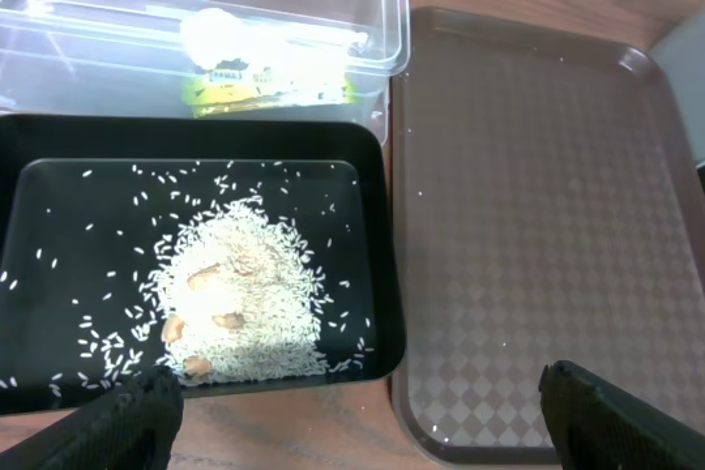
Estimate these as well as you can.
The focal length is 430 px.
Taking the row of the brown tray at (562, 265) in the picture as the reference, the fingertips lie below it.
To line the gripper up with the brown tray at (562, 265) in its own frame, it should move 171 mm to the right and 106 mm down.
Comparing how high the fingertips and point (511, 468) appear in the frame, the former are higher.
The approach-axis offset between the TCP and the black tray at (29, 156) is 223 mm.
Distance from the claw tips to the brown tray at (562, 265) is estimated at 311 mm.
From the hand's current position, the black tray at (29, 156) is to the left.
